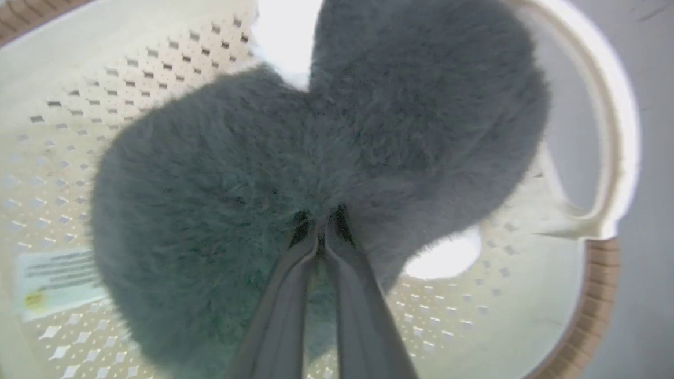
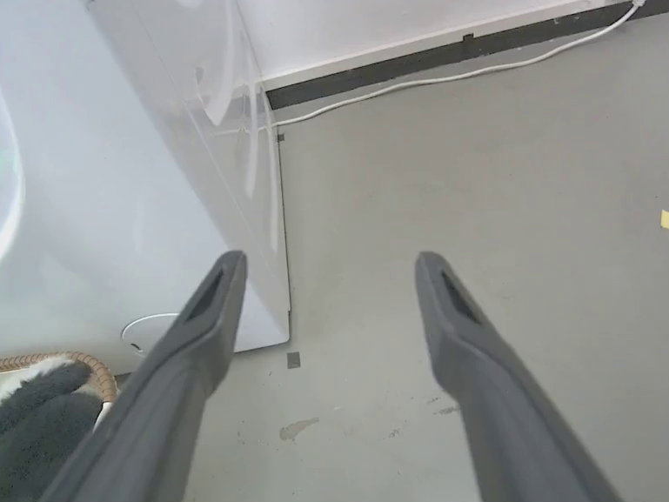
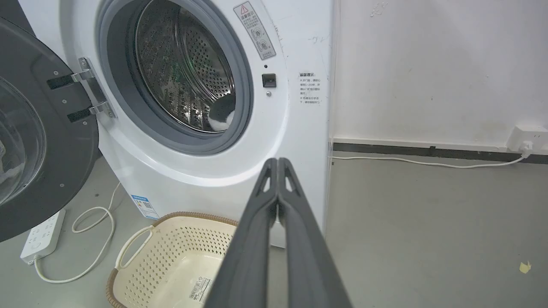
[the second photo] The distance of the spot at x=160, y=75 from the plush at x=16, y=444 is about 0.369 m.
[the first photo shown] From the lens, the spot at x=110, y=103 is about 0.174 m away.
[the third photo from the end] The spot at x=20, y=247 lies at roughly 0.145 m from the camera.
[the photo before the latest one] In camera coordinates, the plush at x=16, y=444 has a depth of 0.385 m.
